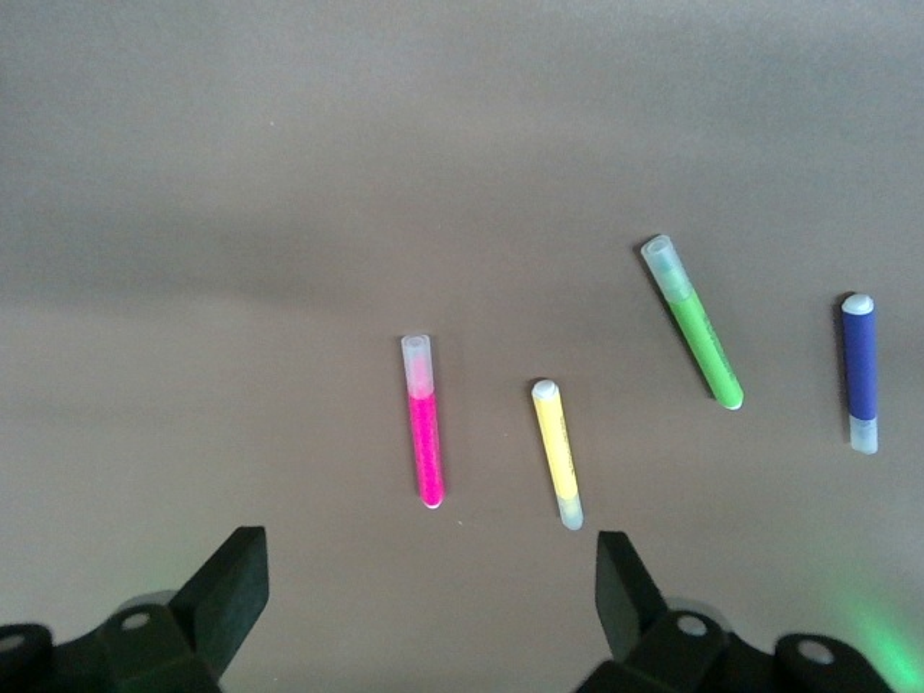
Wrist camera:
If this photo were flipped horizontally, which side of the pink marker @ <415, 345> would the green marker @ <659, 253> appear on, right or left?
Answer:
Left.
Swiping the green marker @ <659, 253> away from the gripper: right or left, from the camera's view?
Answer:
Right.
